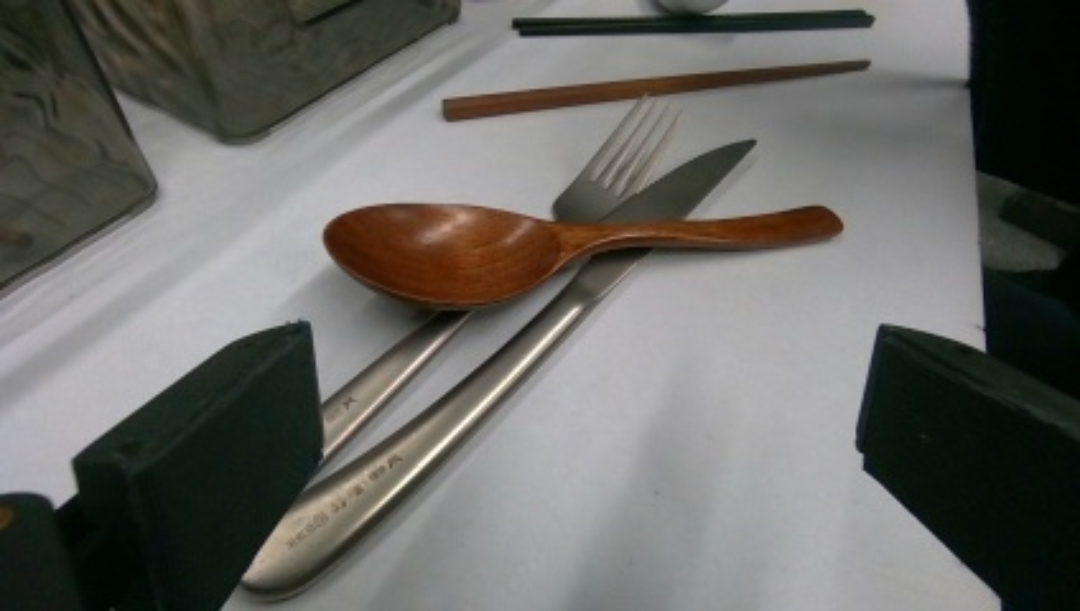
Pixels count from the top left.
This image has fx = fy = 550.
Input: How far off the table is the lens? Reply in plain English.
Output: It's 13 cm up.
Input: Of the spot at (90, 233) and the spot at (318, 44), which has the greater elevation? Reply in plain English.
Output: It's the spot at (318, 44).
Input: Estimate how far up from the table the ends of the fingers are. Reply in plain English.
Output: The tips are 4 cm up.
